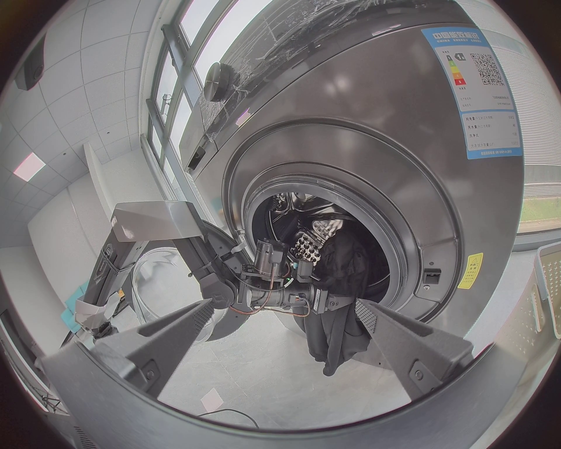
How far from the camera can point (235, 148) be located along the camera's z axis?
0.22 m

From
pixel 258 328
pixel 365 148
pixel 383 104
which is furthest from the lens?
pixel 258 328

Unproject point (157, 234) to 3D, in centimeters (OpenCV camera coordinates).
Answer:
(-16.7, 1.4, 16.9)

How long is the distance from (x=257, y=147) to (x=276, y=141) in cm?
3.6

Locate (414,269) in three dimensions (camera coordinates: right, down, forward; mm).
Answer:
(164, 56, 146)

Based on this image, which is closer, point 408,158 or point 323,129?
point 408,158

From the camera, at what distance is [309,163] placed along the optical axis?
16.7 cm

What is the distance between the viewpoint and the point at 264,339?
610 mm

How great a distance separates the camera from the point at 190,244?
0.666ft

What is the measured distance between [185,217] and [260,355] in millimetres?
680

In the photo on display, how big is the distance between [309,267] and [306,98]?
24.7 centimetres

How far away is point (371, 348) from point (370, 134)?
1.555 ft

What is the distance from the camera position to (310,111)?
0.413 feet

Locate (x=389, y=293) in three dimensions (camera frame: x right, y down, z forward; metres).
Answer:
(0.163, 0.104, 0.185)

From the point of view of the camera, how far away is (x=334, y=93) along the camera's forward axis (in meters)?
0.10

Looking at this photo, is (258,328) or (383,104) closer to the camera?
(383,104)

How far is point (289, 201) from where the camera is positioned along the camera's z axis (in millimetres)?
613

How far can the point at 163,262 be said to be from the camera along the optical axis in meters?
0.33

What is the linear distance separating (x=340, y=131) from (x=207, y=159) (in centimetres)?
26.3

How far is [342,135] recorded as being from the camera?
0.409 feet

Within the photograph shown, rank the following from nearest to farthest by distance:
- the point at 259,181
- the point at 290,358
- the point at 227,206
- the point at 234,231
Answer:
the point at 259,181, the point at 227,206, the point at 234,231, the point at 290,358

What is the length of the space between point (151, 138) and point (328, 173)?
167.00 inches

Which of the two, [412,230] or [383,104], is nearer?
[383,104]
